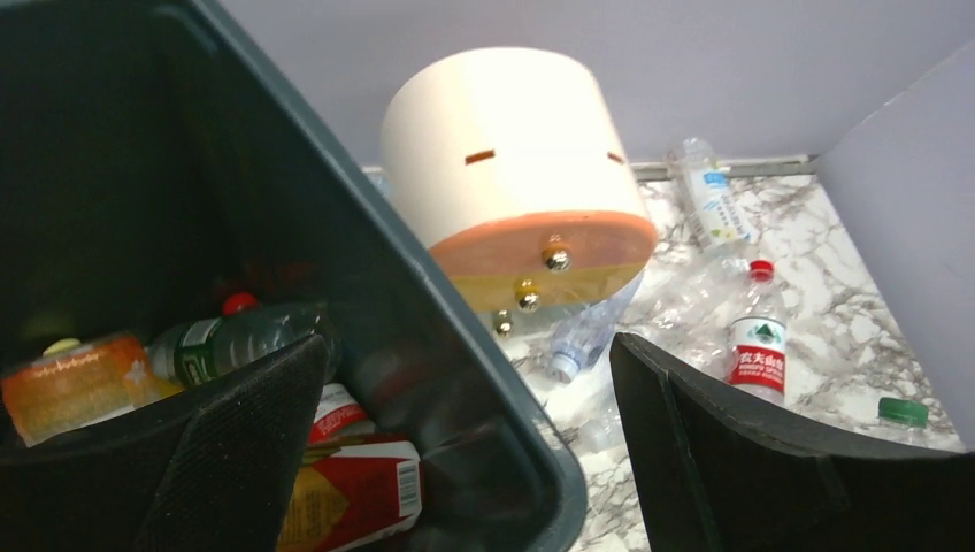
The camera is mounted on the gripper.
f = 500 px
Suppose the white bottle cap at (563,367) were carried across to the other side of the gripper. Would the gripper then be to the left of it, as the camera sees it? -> no
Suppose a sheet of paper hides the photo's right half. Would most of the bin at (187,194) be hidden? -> no
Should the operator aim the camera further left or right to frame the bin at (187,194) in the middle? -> left
